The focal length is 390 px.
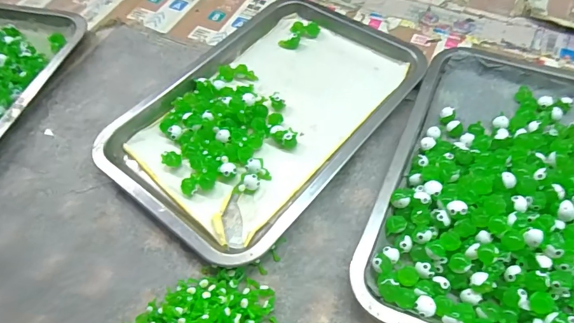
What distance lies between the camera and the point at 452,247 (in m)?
0.294

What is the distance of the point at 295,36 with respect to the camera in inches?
18.24

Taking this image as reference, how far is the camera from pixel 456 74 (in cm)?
41.8

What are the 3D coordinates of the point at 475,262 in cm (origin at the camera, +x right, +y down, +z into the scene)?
(14.5, 7.8, 28.6)

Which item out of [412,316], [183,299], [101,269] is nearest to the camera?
[412,316]

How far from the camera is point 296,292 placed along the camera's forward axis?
0.309 metres

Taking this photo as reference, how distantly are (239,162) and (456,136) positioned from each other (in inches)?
8.35

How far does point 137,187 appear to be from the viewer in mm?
357

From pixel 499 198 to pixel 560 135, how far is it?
0.395 ft

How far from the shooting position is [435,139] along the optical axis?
0.364m

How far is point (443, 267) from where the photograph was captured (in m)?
0.291

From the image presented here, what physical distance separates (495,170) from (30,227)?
1.359 feet

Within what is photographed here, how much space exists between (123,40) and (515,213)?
474mm

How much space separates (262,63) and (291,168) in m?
0.149

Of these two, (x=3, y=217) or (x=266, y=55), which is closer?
(x=3, y=217)

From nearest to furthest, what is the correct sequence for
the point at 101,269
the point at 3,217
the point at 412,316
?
the point at 412,316, the point at 101,269, the point at 3,217

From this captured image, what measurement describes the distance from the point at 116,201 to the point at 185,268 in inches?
3.94

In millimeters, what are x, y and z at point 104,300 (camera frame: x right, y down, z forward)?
(-145, 112, 318)

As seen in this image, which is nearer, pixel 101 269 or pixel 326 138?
pixel 101 269

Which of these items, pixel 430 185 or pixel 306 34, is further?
pixel 306 34

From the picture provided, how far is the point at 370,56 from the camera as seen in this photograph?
0.449m

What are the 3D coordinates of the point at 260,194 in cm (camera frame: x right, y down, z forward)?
(-2.4, 3.1, 36.0)

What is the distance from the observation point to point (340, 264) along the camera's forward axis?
0.316 meters
